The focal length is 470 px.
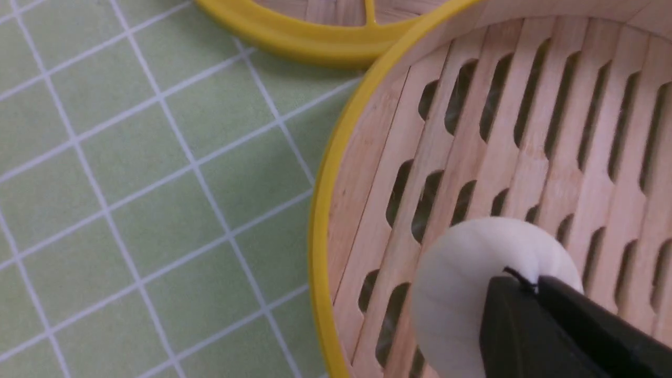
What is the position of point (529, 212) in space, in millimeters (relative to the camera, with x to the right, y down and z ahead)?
(82, 8, 205)

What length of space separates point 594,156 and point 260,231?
0.509 ft

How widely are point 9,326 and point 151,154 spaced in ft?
0.349

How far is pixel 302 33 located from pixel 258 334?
14.6 centimetres

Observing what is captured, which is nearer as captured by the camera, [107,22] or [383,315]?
[383,315]

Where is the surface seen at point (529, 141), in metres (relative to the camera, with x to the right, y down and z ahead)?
(0.084, -0.023, 0.209)

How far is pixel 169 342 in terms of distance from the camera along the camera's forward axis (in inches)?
8.86

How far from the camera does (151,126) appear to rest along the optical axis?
0.242 metres

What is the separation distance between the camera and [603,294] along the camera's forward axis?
0.642 feet

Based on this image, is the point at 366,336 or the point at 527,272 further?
the point at 366,336

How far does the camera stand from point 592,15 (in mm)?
208

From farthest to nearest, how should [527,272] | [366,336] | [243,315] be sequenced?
1. [243,315]
2. [366,336]
3. [527,272]

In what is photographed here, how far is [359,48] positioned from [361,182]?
0.237ft

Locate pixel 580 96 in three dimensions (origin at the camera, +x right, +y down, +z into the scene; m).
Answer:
(0.108, -0.044, 0.212)

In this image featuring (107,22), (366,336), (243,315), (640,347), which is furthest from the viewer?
(107,22)

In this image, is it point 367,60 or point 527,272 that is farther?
point 367,60

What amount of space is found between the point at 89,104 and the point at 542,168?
0.222m

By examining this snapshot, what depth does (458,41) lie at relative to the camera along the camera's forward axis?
0.694ft

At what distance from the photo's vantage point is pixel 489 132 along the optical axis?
0.212 meters

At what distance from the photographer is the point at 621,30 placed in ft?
0.685

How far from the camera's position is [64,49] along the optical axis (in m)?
0.250

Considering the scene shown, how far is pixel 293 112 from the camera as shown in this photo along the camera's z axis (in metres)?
0.241

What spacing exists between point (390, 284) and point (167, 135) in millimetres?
135
